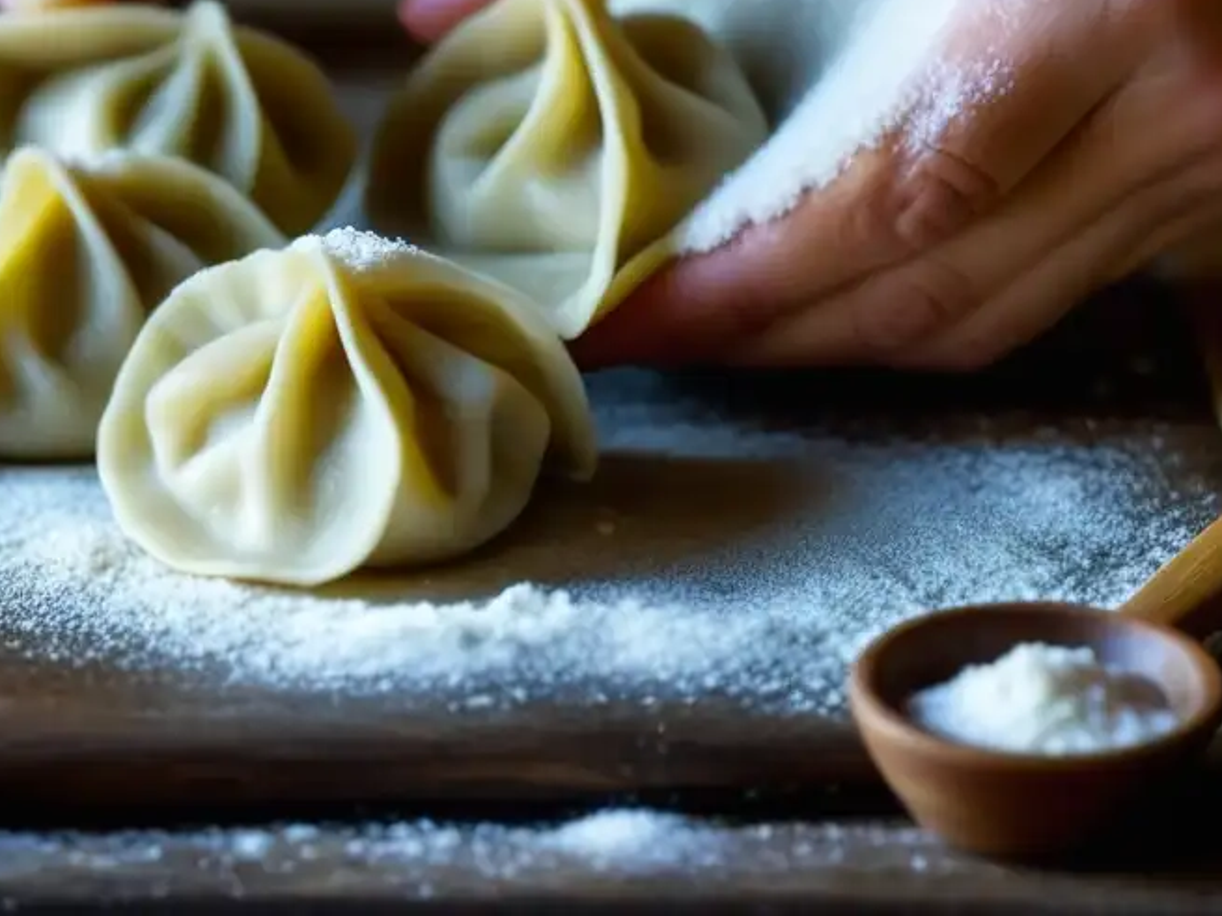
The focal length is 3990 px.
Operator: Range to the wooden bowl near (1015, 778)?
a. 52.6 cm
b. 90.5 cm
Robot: a
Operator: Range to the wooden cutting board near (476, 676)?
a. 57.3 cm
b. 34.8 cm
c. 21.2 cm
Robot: a
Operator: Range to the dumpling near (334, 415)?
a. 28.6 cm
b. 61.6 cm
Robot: b
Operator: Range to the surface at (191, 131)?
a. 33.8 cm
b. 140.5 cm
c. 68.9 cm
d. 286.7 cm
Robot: c
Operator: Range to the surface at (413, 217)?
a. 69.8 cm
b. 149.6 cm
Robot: a
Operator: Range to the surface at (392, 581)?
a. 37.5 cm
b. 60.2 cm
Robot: b
